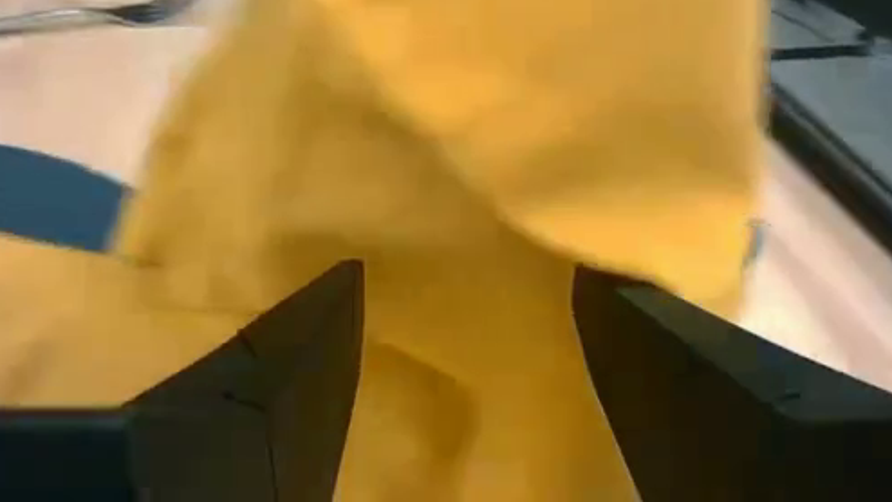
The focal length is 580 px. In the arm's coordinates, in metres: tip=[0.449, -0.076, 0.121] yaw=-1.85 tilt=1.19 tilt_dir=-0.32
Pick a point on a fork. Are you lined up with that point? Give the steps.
Fork: pixel (150, 13)
Spot straight below the gripper: below the image
Offset right in the image ≈ -0.175 m
Offset up in the image ≈ 0.285 m
Image right, in the arm's axes = (cos(yaw), sin(yaw)) = (cos(-1.85), sin(-1.85)) = (-0.276, -0.961)
Image up, in the arm's axes = (-sin(yaw), cos(yaw)) = (0.961, -0.276)
Move = offset right × image right + offset up × image up = -0.175 × (-0.276, -0.961) + 0.285 × (0.961, -0.276) = (0.322, 0.090) m
Goal = tip + move = (0.449, -0.076) + (0.322, 0.090) = (0.771, 0.014) m
Distance to move = √(0.322² + 0.090²) = 0.334 m
Lined up (within 0.02 m)? 0.334 ≥ 0.02, so no
